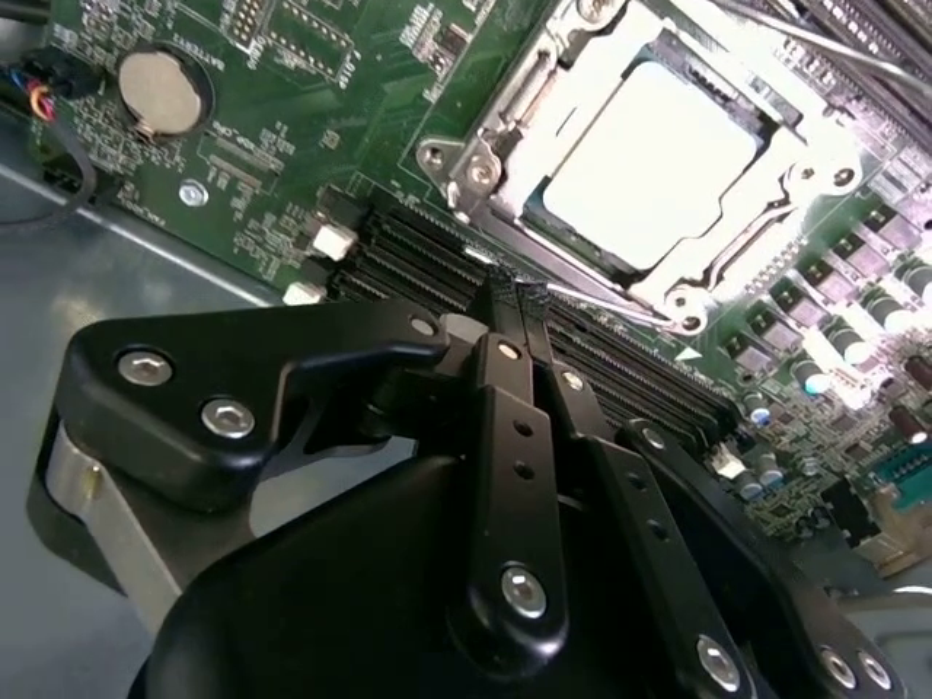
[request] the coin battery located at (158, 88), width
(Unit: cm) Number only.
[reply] 2.3
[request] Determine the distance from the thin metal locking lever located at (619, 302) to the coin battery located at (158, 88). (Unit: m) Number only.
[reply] 0.137
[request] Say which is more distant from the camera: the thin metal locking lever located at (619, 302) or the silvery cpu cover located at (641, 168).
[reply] thin metal locking lever
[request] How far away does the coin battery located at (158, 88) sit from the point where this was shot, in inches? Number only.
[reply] 5.6
